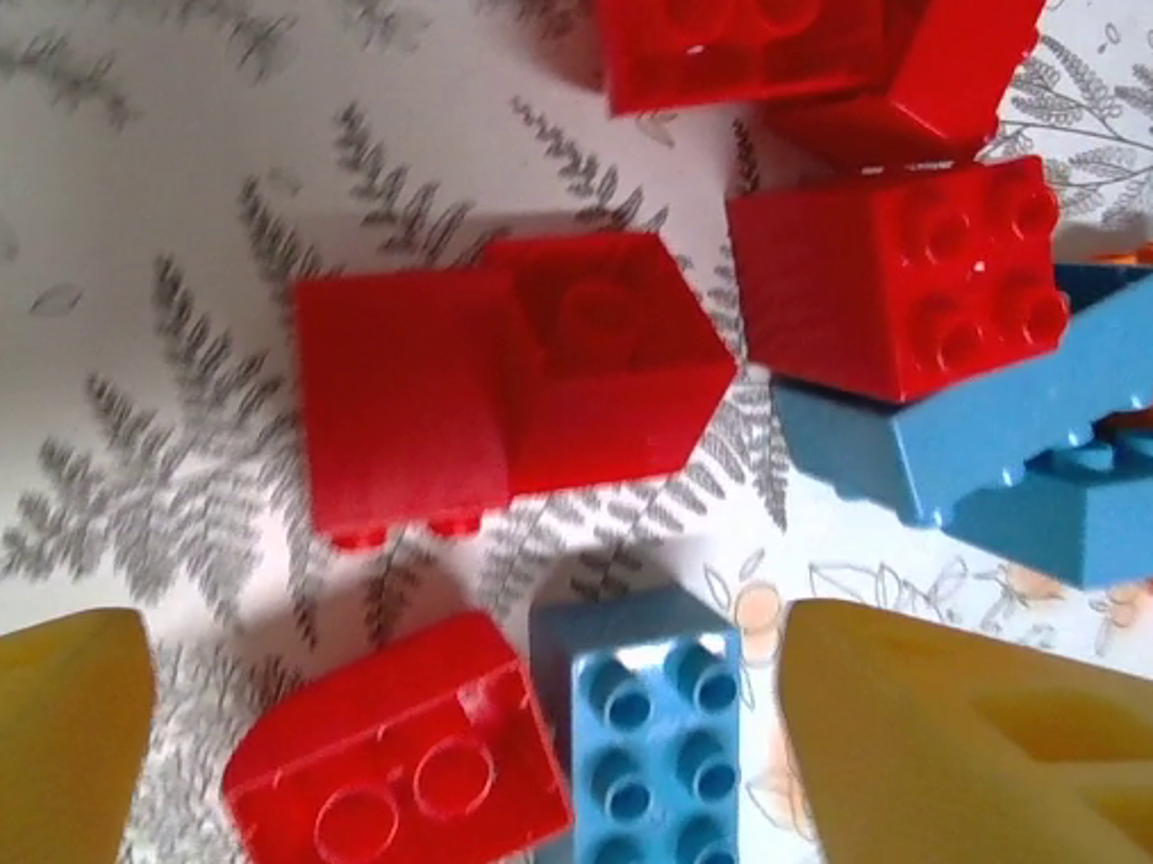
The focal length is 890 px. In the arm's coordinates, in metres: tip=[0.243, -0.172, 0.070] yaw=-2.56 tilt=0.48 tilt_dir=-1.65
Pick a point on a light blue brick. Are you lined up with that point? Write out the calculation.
Light blue brick: pixel (635, 728)
Where the gripper would land: (379, 526)
Gap right in the picture ~ 0.039 m
Gap up in the picture ~ -0.035 m
Picture right, in the arm's axes = (cos(yaw), sin(yaw)) = (cos(-2.56), sin(-2.56)) = (-0.836, -0.549)
Picture up, in the arm's axes = (-sin(yaw), cos(yaw)) = (0.549, -0.836)
Move = gap right * picture right + gap up * picture up = 0.039 * (-0.836, -0.549) + (-0.035) * (0.549, -0.836) = (-0.052, 0.008) m
New position = tip + move = (0.243, -0.172) + (-0.052, 0.008) = (0.191, -0.164) m
Distance to move = sqrt((-0.052)**2 + 0.008**2) = 0.053 m
Lined up (within 0.02 m)? 0.053 >= 0.02, so no
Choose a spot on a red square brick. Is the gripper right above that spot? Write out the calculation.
Red square brick: pixel (897, 273)
Where the gripper would land: (379, 526)
Gap right in the picture ~ 0.073 m
Gap up in the picture ~ 0.037 m
Picture right, in the arm's axes = (cos(yaw), sin(yaw)) = (cos(-2.56), sin(-2.56)) = (-0.836, -0.549)
Picture up, in the arm's axes = (-sin(yaw), cos(yaw)) = (0.549, -0.836)
Move = gap right * picture right + gap up * picture up = 0.073 * (-0.836, -0.549) + 0.037 * (0.549, -0.836) = (-0.041, -0.071) m
New position = tip + move = (0.243, -0.172) + (-0.041, -0.071) = (0.202, -0.243) m
Distance to move = sqrt((-0.041)**2 + (-0.071)**2) = 0.082 m
Lined up (within 0.02 m)? 0.082 >= 0.02, so no
